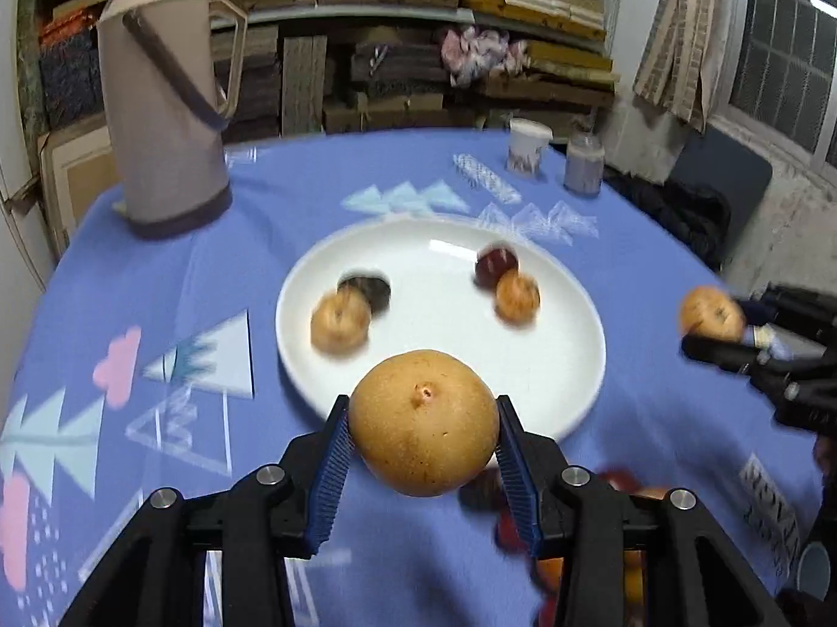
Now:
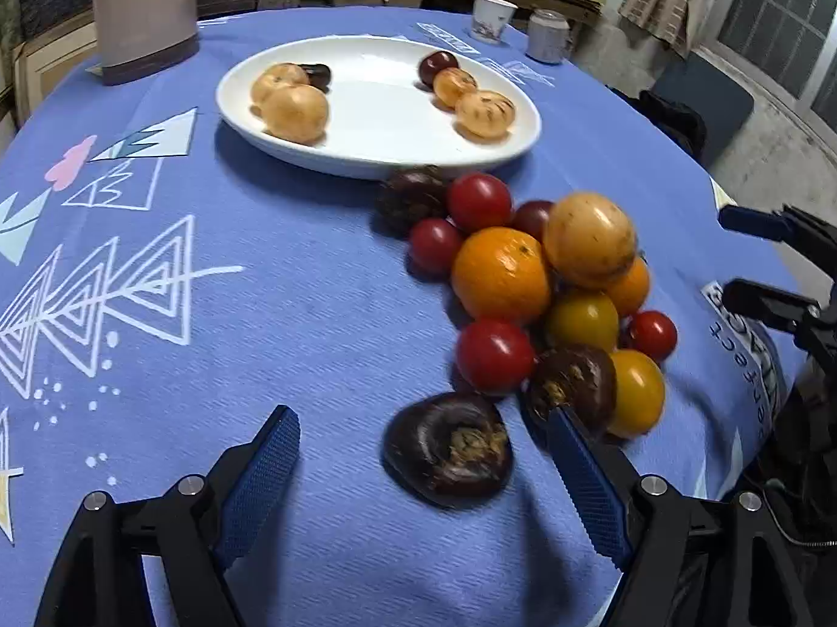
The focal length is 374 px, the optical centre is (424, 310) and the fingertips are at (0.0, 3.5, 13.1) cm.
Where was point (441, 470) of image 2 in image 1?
out of view
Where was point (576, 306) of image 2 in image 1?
[631, 576]
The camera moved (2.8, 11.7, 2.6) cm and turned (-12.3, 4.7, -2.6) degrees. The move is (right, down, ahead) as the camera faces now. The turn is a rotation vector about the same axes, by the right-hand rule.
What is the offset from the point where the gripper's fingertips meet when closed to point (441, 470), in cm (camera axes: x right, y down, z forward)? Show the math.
In image 1: out of view, so can't triangulate
Estimated depth: about 11.5 cm
Right of the camera: about 0.6 cm
Down from the camera: about 5.3 cm
Offset = (right, down, depth) - fingertips = (0.6, 5.3, 11.5) - (0.0, 3.5, 13.1) = (0.6, 1.8, -1.6) cm
Between the fingers? maybe
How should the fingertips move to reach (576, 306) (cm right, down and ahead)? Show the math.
In image 1: (631, 576)
Lens distortion: too large to triangulate
Estimated depth: about 15.3 cm
Right of the camera: about 6.6 cm
Down from the camera: about -0.2 cm
Offset = (right, down, depth) - fingertips = (6.6, -0.2, 15.3) - (0.0, 3.5, 13.1) = (6.6, -3.7, 2.2) cm
Between the fingers? no
